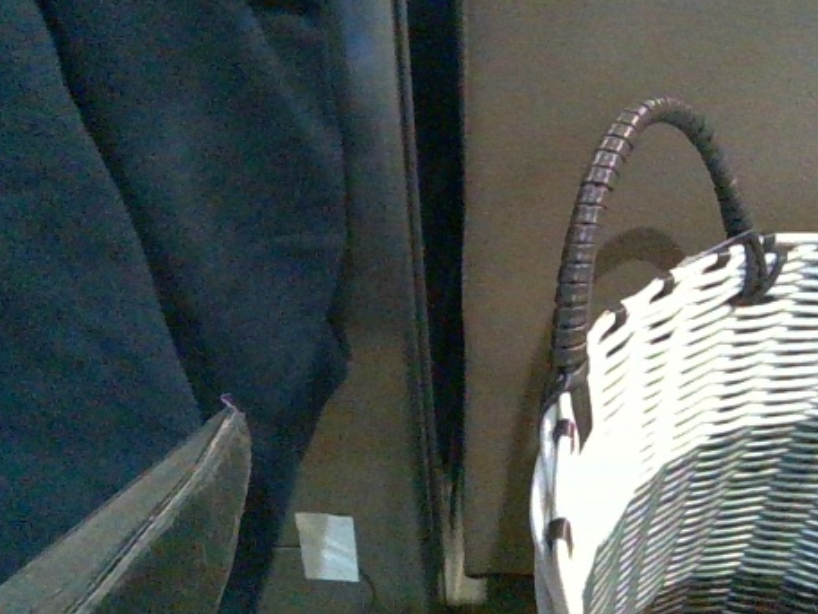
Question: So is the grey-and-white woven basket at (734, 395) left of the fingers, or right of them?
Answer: right

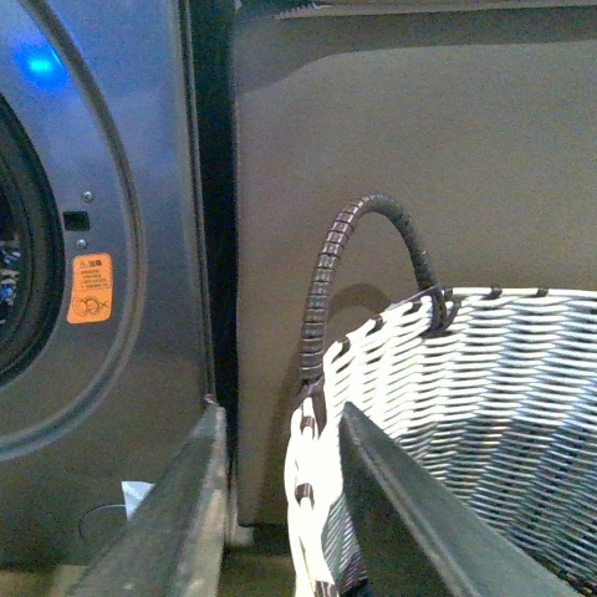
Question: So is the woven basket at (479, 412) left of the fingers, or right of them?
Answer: right

